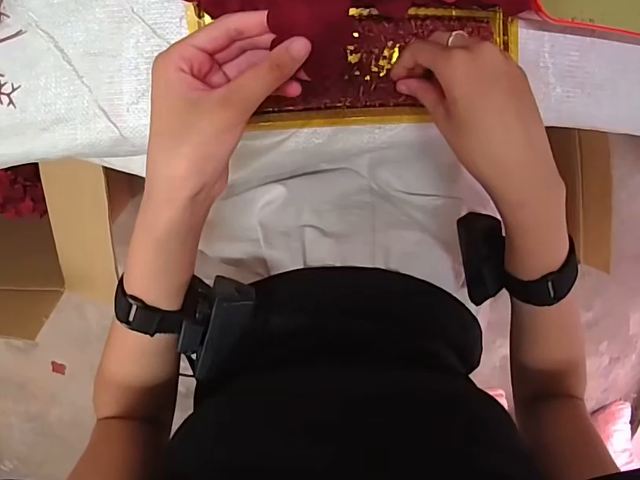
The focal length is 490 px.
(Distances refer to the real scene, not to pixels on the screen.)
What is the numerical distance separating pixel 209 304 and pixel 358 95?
18.8 cm

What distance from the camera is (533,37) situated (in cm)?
35.2

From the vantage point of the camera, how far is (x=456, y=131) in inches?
11.37

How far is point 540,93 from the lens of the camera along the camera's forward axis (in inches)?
14.47

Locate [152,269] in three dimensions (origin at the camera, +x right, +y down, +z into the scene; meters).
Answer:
(-0.100, 0.018, 0.279)

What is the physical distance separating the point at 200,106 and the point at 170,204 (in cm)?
5.6

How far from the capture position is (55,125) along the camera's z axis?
0.347 meters

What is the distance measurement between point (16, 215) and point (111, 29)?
2.393 ft

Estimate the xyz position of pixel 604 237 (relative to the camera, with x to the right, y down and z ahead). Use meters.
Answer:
(0.481, -0.005, 0.709)

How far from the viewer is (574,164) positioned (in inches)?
28.29

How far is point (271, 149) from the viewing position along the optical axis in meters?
0.381

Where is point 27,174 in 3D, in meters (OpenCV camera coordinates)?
(-0.594, -0.138, 0.855)

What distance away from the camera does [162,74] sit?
25.1 centimetres

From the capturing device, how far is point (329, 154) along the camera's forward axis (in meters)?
0.385

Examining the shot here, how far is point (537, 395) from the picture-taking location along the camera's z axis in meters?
0.357
